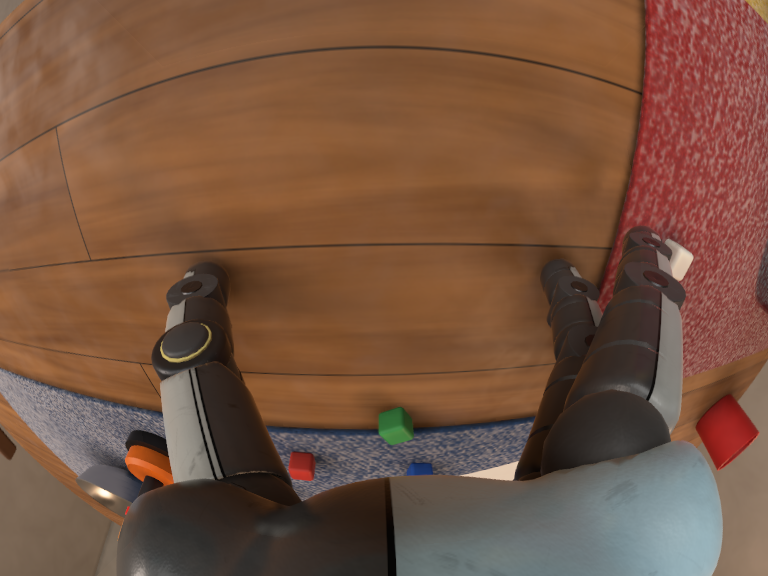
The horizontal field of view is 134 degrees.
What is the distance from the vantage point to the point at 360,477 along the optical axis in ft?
0.90

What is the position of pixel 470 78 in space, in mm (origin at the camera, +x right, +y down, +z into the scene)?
(36, -87, 114)

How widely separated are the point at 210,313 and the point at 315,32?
0.394ft

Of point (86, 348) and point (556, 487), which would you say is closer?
point (556, 487)

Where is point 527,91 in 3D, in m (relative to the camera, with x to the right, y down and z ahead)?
(0.063, -0.086, 0.116)

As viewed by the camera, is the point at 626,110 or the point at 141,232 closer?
the point at 626,110

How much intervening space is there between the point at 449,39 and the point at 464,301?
5.11 inches

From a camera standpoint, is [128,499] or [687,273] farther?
[128,499]

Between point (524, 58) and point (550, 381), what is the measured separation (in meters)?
0.13

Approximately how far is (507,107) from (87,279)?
0.27 meters

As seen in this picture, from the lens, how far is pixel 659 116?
11.0 centimetres

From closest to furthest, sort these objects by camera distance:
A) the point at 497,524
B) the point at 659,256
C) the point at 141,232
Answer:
1. the point at 497,524
2. the point at 659,256
3. the point at 141,232

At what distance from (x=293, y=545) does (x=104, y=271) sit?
219 millimetres

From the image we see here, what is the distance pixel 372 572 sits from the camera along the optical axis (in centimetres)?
2.0

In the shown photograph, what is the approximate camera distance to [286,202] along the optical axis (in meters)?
0.14

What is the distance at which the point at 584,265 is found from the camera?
0.535 feet

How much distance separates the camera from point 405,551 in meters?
0.02

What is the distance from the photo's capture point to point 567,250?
15.8 centimetres

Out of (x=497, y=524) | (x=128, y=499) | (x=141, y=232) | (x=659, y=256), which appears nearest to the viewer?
(x=497, y=524)

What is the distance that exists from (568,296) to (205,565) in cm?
14.6

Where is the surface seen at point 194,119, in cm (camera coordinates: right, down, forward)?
(-8.6, -7.6, 11.7)

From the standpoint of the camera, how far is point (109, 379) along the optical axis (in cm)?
21.4

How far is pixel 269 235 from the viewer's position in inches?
5.93
